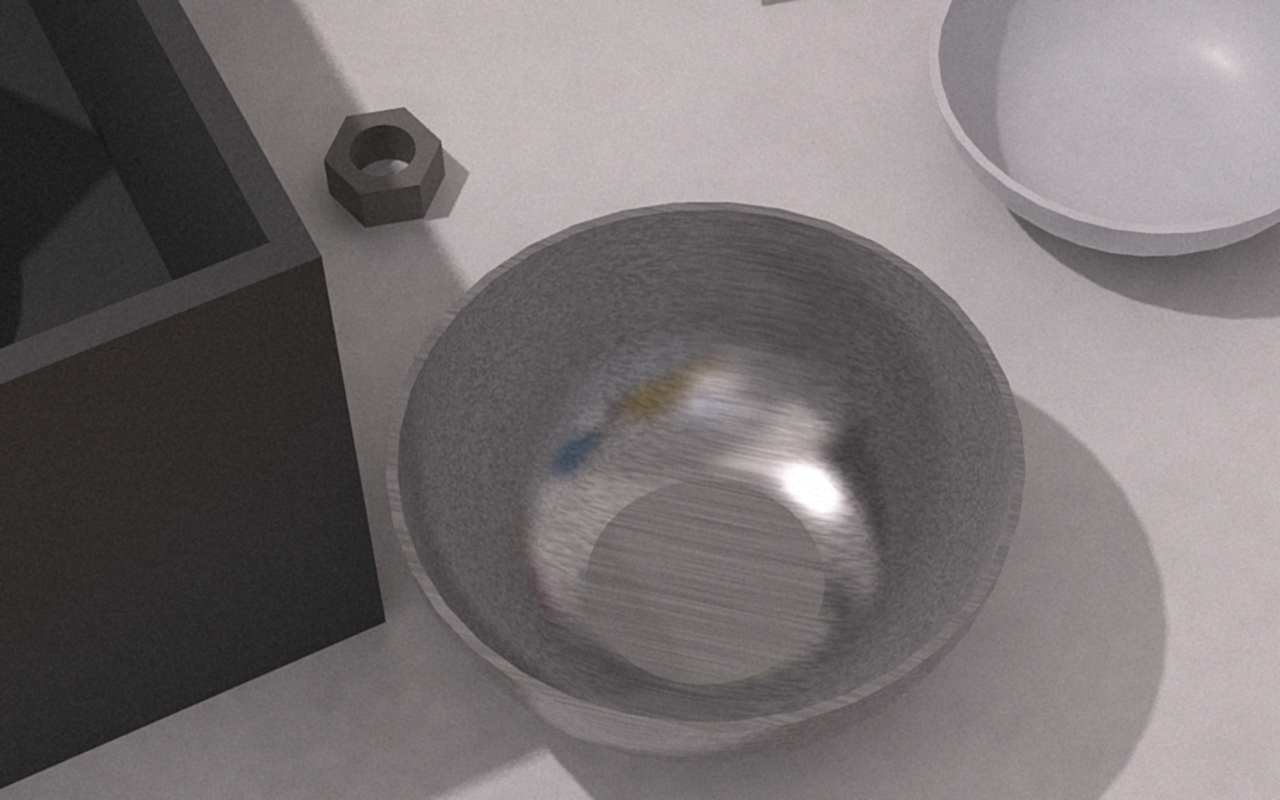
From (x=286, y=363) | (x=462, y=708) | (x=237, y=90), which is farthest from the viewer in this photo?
(x=237, y=90)

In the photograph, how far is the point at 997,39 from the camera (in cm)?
93.8

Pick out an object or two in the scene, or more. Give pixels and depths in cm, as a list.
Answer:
- bowl (705, 479): 86.0 cm

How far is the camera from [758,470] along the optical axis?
2.820 feet

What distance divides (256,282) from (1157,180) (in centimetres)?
34.0

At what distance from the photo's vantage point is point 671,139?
3.082ft

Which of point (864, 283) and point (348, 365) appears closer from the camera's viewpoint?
point (864, 283)

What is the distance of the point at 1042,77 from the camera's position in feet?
3.10

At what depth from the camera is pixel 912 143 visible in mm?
936

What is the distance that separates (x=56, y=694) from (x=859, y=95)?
0.33 meters

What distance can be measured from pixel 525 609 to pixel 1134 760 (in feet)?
0.57

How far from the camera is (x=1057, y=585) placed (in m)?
0.84

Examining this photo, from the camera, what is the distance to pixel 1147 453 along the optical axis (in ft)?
2.85

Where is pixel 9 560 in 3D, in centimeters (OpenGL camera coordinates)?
(-15.7, -4.0, -73.3)

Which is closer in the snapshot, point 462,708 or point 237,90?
point 462,708

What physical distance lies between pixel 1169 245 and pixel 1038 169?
0.228 ft

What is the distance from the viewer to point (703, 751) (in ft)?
2.46

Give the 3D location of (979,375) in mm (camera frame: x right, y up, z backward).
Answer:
(93, 7, -808)
